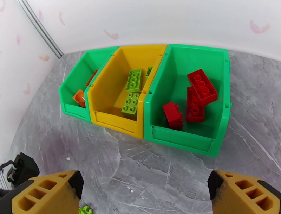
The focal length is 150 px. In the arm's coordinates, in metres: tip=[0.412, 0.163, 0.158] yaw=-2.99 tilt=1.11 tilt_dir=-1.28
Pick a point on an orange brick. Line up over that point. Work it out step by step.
Orange brick: at (79, 97)
Where the gripper would land: (172, 189)
Offset right in the image ≈ -0.212 m
Offset up in the image ≈ 0.216 m
Image right, in the arm's axes = (cos(yaw), sin(yaw)) = (cos(-2.99), sin(-2.99)) = (-0.989, -0.151)
Image up, in the arm's axes = (-sin(yaw), cos(yaw)) = (0.151, -0.989)
Move = offset right × image right + offset up × image up = -0.212 × (-0.989, -0.151) + 0.216 × (0.151, -0.989) = (0.242, -0.182) m
Target = tip + move = (0.412, 0.163) + (0.242, -0.182) = (0.654, -0.019) m
Length of the move = √(0.242² + (-0.182)²) = 0.303 m
Lined up before the move (within 0.02 m)? 0.303 ≥ 0.02, so no
